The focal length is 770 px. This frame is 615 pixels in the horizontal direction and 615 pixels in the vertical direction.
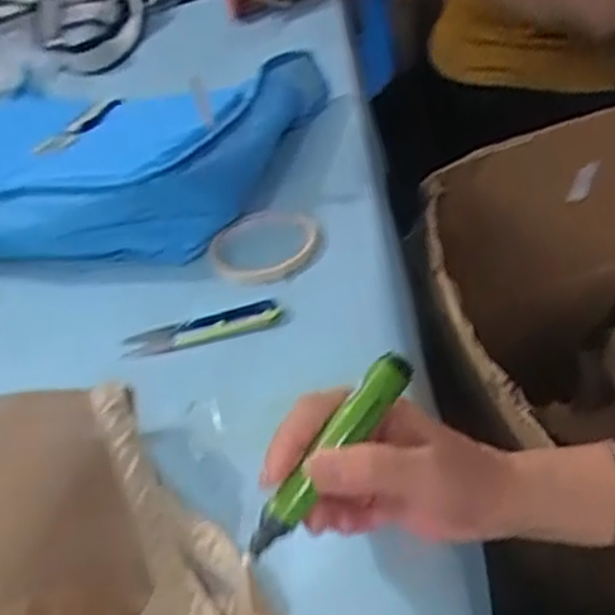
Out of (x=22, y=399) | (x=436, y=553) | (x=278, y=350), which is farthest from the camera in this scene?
(x=278, y=350)

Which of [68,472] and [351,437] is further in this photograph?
[68,472]

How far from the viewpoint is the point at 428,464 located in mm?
361

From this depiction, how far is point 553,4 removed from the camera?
90.3 centimetres

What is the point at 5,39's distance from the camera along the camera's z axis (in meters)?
0.99

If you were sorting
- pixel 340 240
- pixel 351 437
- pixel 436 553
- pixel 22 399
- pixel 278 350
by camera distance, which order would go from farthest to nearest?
pixel 340 240 → pixel 278 350 → pixel 22 399 → pixel 436 553 → pixel 351 437

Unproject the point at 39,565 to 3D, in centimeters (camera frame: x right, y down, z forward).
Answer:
(-17.4, 16.7, 50.0)

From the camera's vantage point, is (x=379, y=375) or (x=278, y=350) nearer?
(x=379, y=375)

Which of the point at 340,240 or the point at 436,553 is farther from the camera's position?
the point at 340,240

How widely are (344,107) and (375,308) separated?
308 mm

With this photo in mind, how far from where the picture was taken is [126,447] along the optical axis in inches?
17.08

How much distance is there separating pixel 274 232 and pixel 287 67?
21.2 cm

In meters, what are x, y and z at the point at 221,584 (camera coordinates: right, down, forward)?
(-0.046, 0.149, 0.413)

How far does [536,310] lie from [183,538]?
58.2cm

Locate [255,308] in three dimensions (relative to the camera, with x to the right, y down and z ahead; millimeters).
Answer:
(-38, 1, 573)

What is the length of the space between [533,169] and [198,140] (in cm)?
34.4

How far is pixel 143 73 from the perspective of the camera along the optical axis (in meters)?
1.05

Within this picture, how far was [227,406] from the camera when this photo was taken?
52.4 centimetres

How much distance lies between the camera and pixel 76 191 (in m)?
0.61

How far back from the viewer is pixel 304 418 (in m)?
0.37

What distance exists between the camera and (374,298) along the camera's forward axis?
60.0 cm

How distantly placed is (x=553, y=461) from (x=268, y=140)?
43.0cm

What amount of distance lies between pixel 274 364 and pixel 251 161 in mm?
212
